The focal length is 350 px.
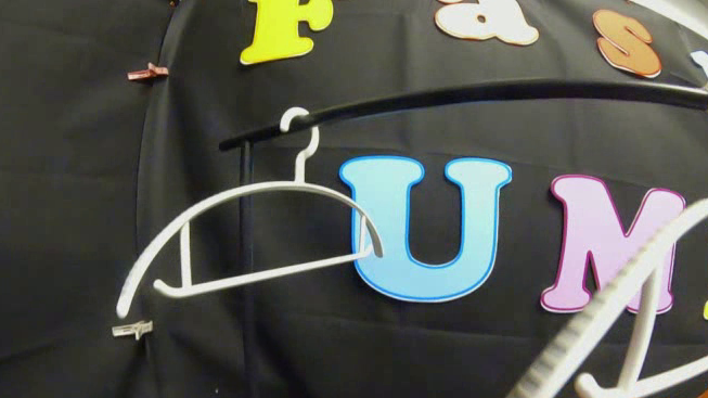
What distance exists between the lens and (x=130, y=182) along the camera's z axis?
749mm

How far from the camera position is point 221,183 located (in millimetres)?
768

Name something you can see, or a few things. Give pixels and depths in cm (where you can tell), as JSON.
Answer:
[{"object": "black rail", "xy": [497, 91], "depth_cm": 23.1}, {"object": "white hanger", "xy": [647, 311]}]

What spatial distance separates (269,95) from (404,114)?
311mm

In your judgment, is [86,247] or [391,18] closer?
[86,247]

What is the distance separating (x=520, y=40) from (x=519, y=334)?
2.431ft

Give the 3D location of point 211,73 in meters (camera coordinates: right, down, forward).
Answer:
(-0.350, -0.392, 0.801)

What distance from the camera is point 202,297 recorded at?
2.412 feet

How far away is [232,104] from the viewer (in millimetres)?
782

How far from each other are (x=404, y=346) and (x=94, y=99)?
3.238 feet

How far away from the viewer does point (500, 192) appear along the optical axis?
2.143 feet

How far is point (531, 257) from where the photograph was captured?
0.628 metres

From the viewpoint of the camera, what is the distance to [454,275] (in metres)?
0.655

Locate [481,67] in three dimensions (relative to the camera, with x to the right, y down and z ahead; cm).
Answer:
(28.1, -34.3, 68.5)

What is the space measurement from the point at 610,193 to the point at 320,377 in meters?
0.795

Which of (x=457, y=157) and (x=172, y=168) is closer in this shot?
(x=457, y=157)

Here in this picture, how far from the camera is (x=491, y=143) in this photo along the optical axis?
665 mm
